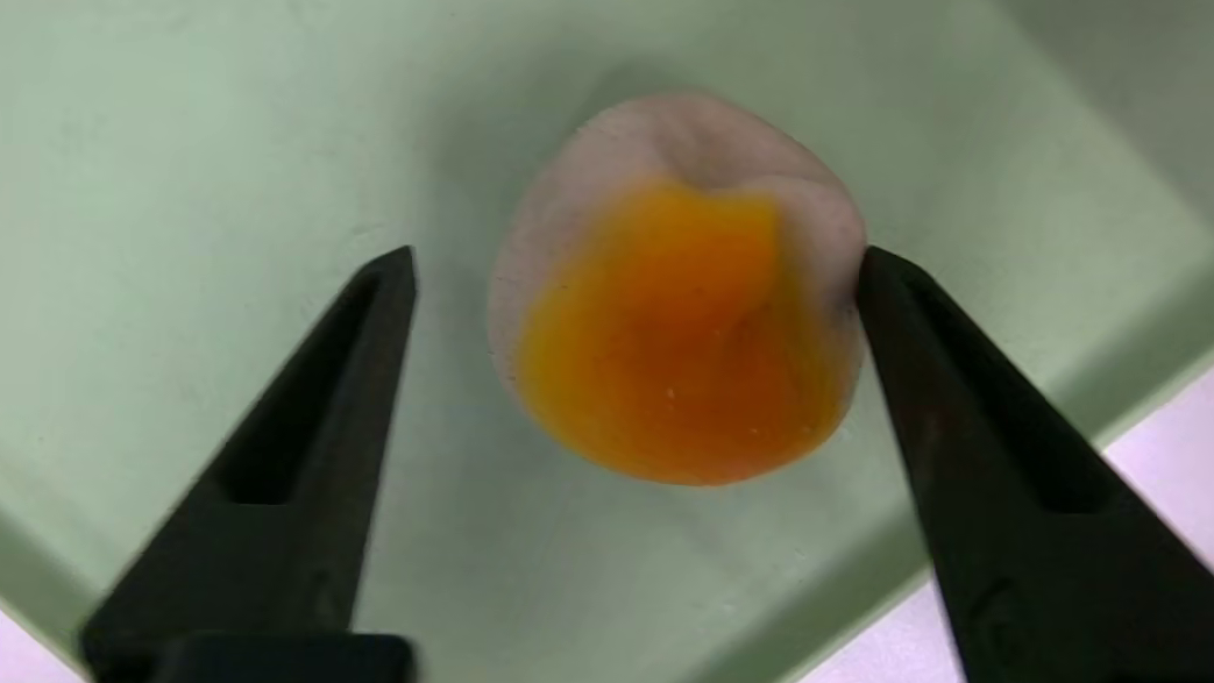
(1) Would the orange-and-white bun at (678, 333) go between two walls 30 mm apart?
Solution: no
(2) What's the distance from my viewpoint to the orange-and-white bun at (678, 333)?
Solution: 10 cm
